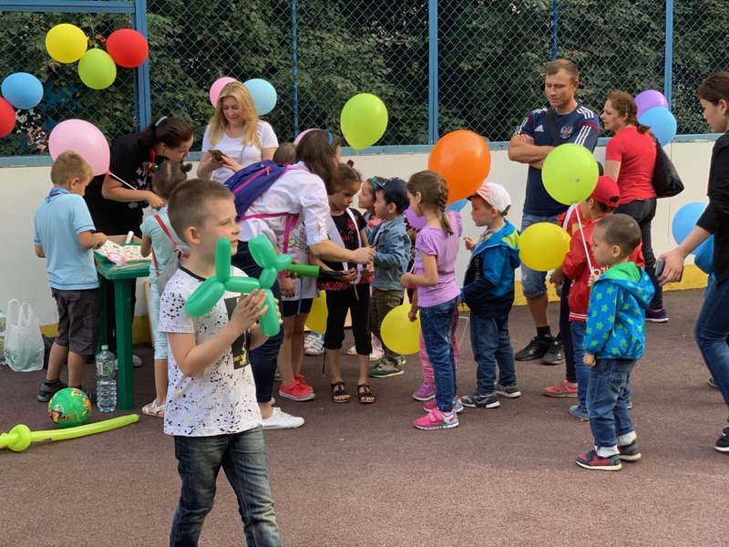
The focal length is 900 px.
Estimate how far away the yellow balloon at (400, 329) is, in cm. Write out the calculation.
Edges: (403, 304), (403, 355)
Actual span ≈ 31.7 cm
Span in the image = 355 − 304 = 51 px
Distance = focal length × actual span / span in the image = 900 × 31.7 / 51 = 559.4 cm
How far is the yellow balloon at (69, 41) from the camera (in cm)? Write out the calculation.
Edges: (44, 43), (87, 43)
Actual span ≈ 32.1 cm
Span in the image = 87 − 44 = 43 px
Distance = focal length × actual span / span in the image = 900 × 32.1 / 43 = 671.9 cm
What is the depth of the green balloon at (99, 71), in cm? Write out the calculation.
Edges: (96, 47), (96, 90)
Actual span ≈ 32.2 cm
Span in the image = 90 − 47 = 43 px
Distance = focal length × actual span / span in the image = 900 × 32.2 / 43 = 674.0 cm
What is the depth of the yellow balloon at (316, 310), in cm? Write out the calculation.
Edges: (322, 290), (315, 332)
Actual span ≈ 27.7 cm
Span in the image = √((322 − 315)² + (332 − 290)²) = 43 px
Distance = focal length × actual span / span in the image = 900 × 27.7 / 43 = 579.8 cm
